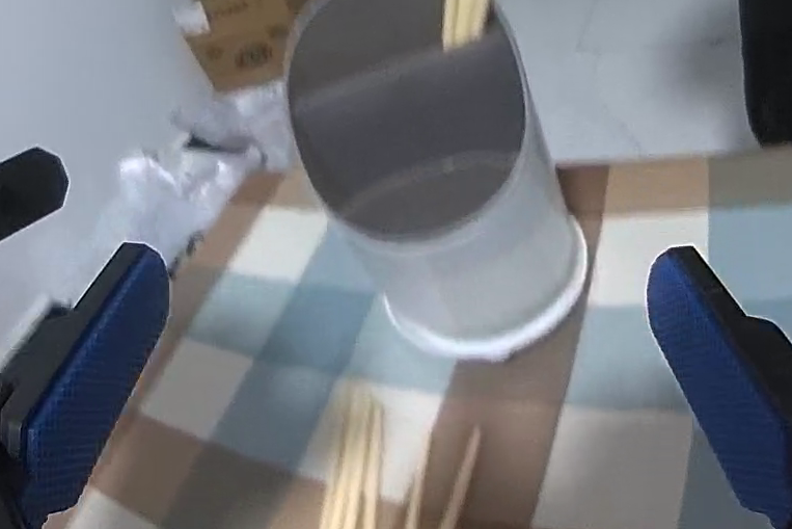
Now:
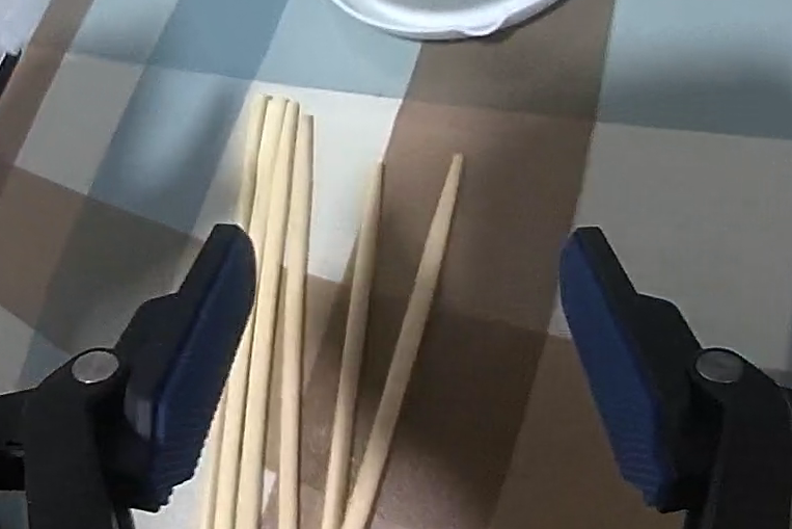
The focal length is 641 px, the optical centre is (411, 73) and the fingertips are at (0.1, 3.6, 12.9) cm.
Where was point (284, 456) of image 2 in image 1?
out of view
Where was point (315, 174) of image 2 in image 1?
[386, 441]
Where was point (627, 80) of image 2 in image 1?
[584, 384]
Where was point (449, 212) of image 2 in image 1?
[473, 461]
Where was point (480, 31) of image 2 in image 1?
[494, 355]
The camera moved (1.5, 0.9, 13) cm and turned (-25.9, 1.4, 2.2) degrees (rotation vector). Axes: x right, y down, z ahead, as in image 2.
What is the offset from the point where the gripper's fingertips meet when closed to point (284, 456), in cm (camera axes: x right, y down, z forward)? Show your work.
Match in image 1: out of view, so can't triangulate
Depth ≈ 15.7 cm
Right of the camera ≈ -3.6 cm
Down from the camera ≈ 10.9 cm
From the fingertips = (right, down, depth) - fingertips = (-3.6, 10.9, 15.7) - (0.1, 3.6, 12.9) = (-3.7, 7.3, 2.8) cm
Between the fingers? no
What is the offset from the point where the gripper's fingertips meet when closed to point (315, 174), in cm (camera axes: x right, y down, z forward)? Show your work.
Match in image 1: (386, 441)
Lens distortion: large, but it mostly cancels out here
Corrected for the turn = (386, 441) rotated by (25.9, -1.4, -2.2) degrees = (381, 118)
Shift in x = 381 - 315 = 66 px
Pixels from centre = 381 - 411 = -30 px
Depth = (focal length · move right - pixels from centre · move ahead) / shift = (641 · 1.5 - (-30) · 13) / 66 = (961.5 - (-390)) / 66 = 1351.5 / 66 = 20.5 cm
Right of the camera = (x - centre x) · depth / focal length = (315 - 411) · 20.5 / 641 = -3.1 cm
Down from the camera = (y - centre y) · depth / focal length = (174 - 73) · 20.5 / 641 = 3.2 cm
From the fingertips = (right, down, depth) - fingertips = (-3.1, 3.2, 20.5) - (0.1, 3.6, 12.9) = (-3.2, -0.4, 7.6) cm
Between the fingers? no
